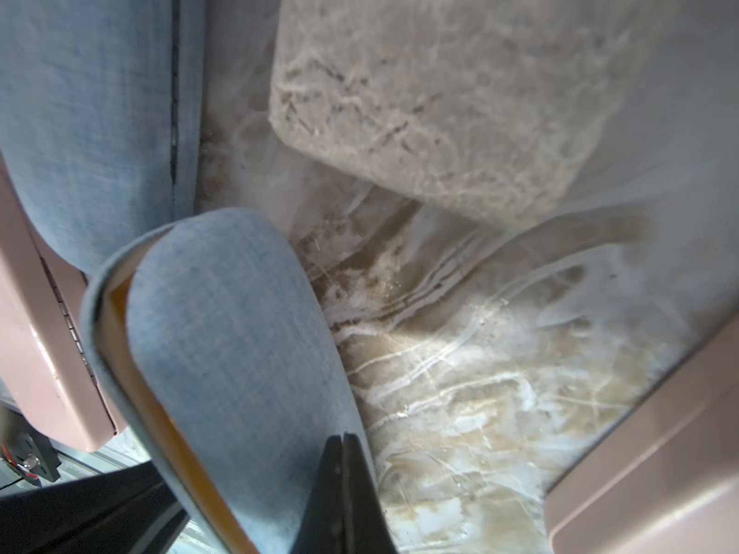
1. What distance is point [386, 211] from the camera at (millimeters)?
105 mm
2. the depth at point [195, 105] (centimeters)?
9.7 cm
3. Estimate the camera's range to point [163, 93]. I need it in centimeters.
8.2 cm
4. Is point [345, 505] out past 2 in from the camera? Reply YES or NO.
YES
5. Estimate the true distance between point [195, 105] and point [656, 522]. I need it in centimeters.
17.5 cm
